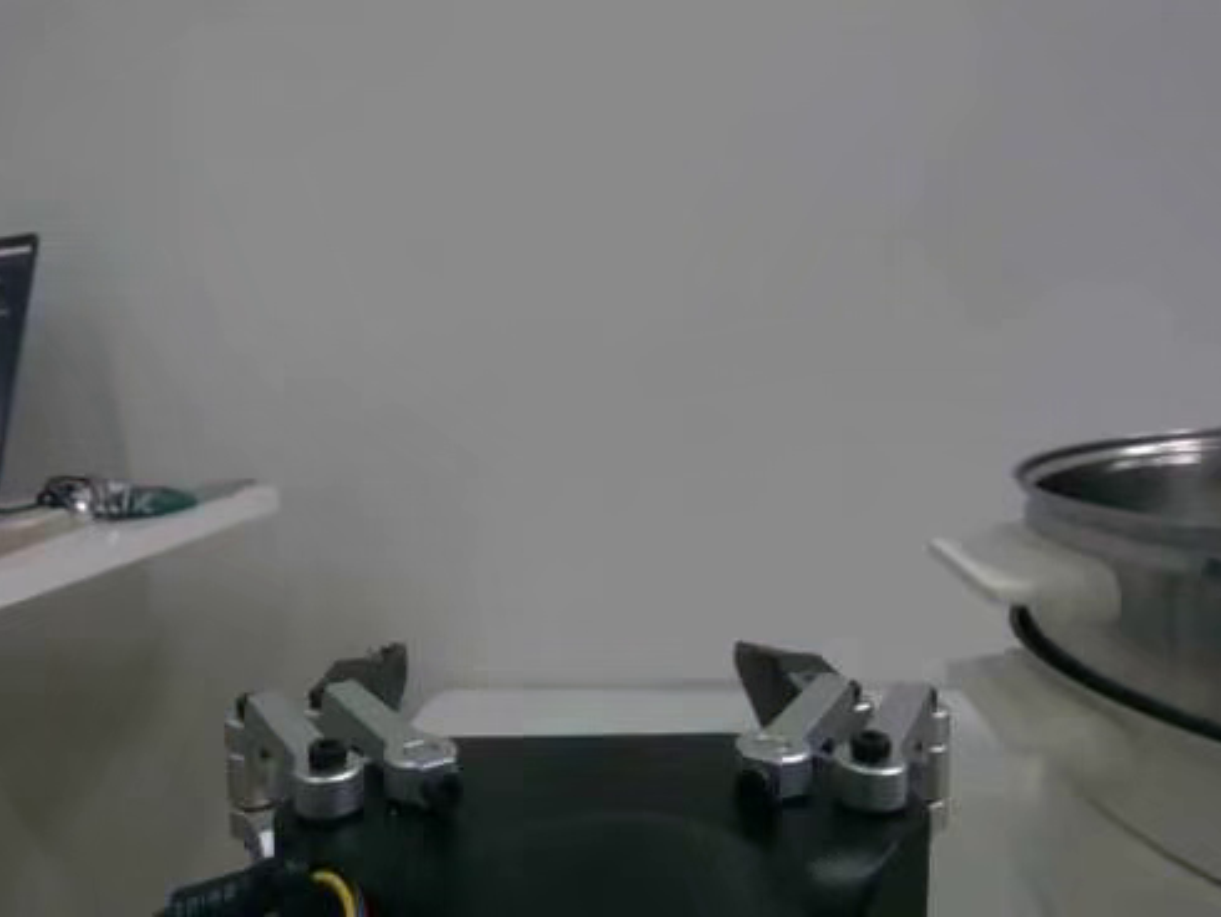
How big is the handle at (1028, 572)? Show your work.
Actual size: about 7.0 cm
Edge pixels: (958, 538), (1115, 614)
Size in pixels = sqrt((1115 - 958)^2 + (614 - 538)^2) = 174 px
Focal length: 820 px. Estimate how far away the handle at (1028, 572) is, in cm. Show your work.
Depth = focal length * actual size / size in pixels = 820 * 7.0 / 174 = 33.0 cm
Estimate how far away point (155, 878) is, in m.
0.918
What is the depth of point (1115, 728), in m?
0.302
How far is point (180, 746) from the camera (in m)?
0.884
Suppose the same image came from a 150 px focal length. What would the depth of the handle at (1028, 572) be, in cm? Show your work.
Depth = focal length * actual size / size in pixels = 150 * 7.0 / 174 = 6.0 cm
